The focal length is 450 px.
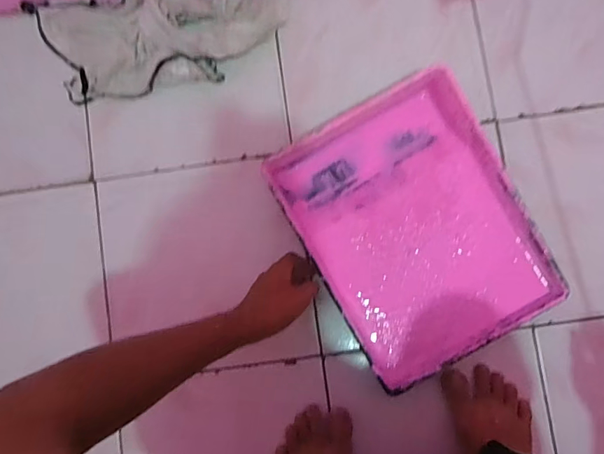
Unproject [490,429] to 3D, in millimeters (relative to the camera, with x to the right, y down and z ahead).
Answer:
(251, 269, 579)

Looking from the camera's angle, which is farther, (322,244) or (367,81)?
(367,81)

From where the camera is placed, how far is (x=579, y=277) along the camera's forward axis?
0.625 metres

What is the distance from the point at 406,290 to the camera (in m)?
0.607

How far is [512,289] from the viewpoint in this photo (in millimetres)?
590

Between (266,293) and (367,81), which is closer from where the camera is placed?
(266,293)

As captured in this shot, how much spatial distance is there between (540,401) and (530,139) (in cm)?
37.1

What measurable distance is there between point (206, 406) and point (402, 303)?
325mm

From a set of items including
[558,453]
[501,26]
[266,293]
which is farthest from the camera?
[501,26]

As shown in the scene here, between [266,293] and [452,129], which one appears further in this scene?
[452,129]

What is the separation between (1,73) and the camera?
760 mm

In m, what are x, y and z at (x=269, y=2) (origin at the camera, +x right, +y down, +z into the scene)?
(-0.047, -0.333, 0.675)

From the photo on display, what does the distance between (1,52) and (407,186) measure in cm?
69.3

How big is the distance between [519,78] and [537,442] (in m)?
0.514

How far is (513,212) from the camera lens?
59.2cm

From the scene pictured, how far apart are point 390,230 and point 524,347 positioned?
25.5 centimetres

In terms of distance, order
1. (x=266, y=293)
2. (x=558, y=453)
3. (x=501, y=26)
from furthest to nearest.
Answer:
(x=501, y=26)
(x=558, y=453)
(x=266, y=293)

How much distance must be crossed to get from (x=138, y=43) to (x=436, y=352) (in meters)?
0.606

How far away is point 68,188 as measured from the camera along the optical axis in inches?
26.66

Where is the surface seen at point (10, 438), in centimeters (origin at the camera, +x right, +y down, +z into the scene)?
(-18.9, 13.7, 28.8)

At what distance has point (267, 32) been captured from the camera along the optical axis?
674 millimetres

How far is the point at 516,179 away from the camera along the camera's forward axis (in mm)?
642

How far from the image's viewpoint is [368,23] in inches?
26.28
